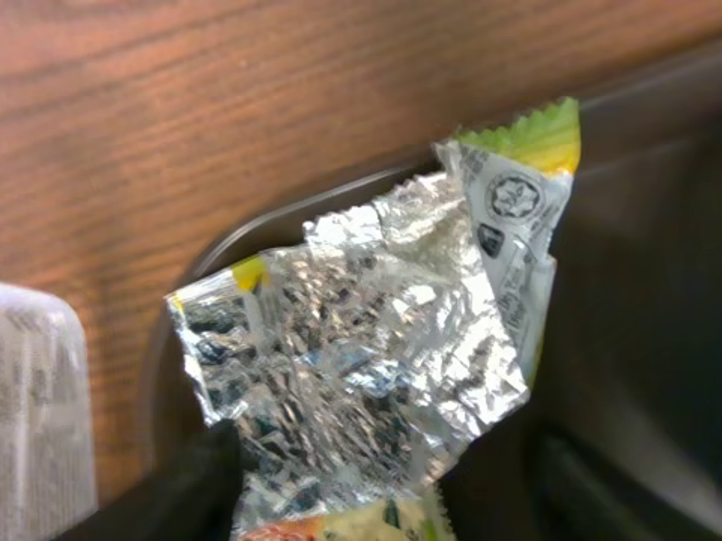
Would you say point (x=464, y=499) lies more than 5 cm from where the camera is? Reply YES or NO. YES.
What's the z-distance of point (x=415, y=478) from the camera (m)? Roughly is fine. It's roughly 0.10 m from the lens.
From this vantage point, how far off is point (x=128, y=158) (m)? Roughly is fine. 0.16 m from the camera.
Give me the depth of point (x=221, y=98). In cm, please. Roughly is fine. Close to 16 cm.
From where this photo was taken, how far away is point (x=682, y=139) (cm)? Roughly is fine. 12 cm, roughly.
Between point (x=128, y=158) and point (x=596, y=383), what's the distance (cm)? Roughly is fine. I'd say 15 cm.
